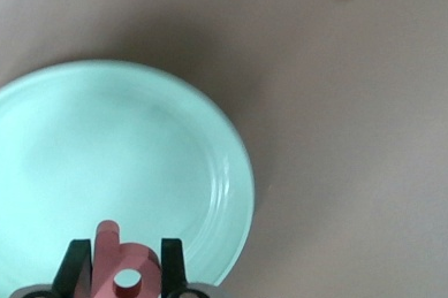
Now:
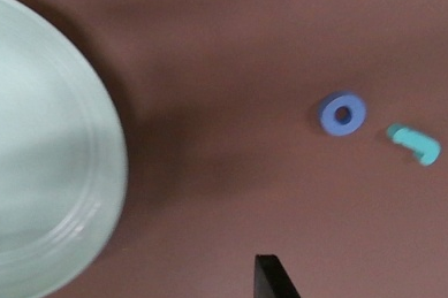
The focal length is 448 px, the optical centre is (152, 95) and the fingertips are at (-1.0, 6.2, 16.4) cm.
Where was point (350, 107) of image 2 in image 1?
out of view
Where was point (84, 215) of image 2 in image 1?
[223, 177]
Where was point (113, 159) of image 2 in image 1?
[214, 123]
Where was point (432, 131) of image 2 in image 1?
out of view
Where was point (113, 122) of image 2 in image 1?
[199, 100]
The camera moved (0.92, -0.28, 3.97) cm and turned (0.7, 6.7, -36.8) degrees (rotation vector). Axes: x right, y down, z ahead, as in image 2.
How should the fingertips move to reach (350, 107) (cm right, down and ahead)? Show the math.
Match in image 1: out of view, so can't triangulate
Depth by eye: about 24.8 cm
Right of the camera: about 11.1 cm
Down from the camera: about 0.6 cm
From the fingertips = (right, down, depth) - fingertips = (11.1, 0.6, 24.8) - (-1.0, 6.2, 16.4) = (12.1, -5.6, 8.4) cm
Is that point where the fingertips would close? no
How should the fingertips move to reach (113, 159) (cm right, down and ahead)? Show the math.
Match in image 1: (214, 123)
Lens distortion: small
Corrected for the turn = (214, 123) rotated by (-0.7, -6.7, 36.8) degrees = (134, 143)
Shift in x = 134 - 113 = 21 px
Pixels from centre = 134 - 152 = -18 px
Depth = (focal length * move right - pixels from centre * move ahead) / shift = (448 * 0.92 - (-18) * 3.97) / 21 = (412.16 - (-71.46)) / 21 = 483.62 / 21 = 23.0 cm
Right of the camera = (x - centre x) * depth / focal length = (113 - 152) * 23.0 / 448 = -2.0 cm
Down from the camera = (y - centre y) * depth / focal length = (159 - 95) * 23.0 / 448 = 3.3 cm
From the fingertips = (right, down, depth) - fingertips = (-2.0, 3.3, 23.0) - (-1.0, 6.2, 16.4) = (-1.0, -2.9, 6.6) cm
Is that point where the fingertips would close? no
